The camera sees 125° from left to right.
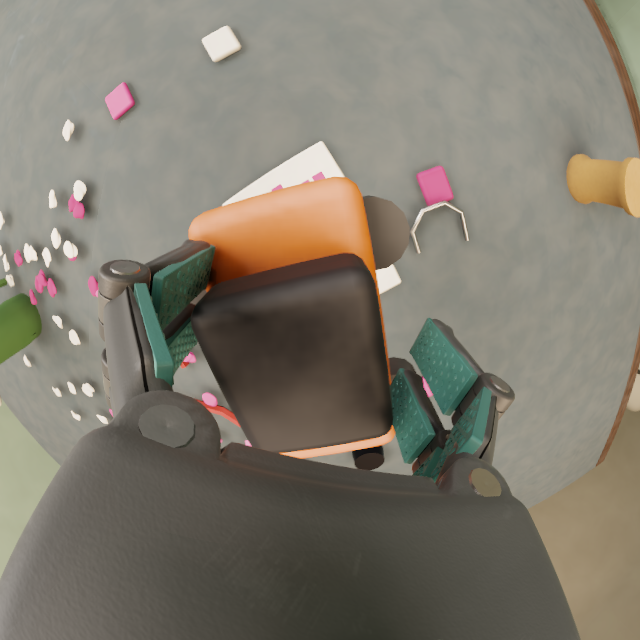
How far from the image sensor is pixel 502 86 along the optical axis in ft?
0.809

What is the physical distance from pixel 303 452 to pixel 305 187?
0.493 ft

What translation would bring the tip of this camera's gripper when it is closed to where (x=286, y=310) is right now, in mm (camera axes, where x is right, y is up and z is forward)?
(-6, 10, -36)

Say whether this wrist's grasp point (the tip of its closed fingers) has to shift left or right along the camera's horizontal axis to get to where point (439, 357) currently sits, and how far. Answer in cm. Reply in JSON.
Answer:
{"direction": "right", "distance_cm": 5.4}

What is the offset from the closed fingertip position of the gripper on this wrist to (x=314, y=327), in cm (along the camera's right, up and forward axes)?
(0.3, 0.5, -3.3)

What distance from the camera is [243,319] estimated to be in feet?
0.309

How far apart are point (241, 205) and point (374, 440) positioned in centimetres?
14.9

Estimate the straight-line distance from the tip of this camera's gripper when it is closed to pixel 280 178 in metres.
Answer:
0.248

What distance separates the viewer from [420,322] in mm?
395

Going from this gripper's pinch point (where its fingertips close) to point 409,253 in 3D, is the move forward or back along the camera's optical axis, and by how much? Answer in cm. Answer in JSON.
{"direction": "forward", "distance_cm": 22.4}

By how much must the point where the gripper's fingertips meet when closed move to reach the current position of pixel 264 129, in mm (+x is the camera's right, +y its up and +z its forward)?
(-59, 226, 156)

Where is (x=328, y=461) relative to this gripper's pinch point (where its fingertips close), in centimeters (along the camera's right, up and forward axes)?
(2.1, -26.6, 39.5)

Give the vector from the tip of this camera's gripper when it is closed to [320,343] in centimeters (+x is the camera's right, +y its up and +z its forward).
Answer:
(0.5, 0.0, -3.0)

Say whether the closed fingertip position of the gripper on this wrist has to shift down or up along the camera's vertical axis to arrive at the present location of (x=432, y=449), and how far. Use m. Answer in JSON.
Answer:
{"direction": "down", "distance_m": 0.043}

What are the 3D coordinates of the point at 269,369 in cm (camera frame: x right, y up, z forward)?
(-1.8, -1.8, 10.3)

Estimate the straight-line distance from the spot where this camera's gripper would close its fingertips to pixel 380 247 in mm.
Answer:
54

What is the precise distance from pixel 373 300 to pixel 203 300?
0.059 metres

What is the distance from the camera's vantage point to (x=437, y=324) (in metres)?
0.125

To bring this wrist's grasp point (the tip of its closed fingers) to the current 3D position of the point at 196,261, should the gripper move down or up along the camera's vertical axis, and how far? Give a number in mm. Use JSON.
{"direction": "up", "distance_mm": 29}

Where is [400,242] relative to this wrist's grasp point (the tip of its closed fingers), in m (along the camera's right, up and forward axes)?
(0.043, 0.044, 0.005)
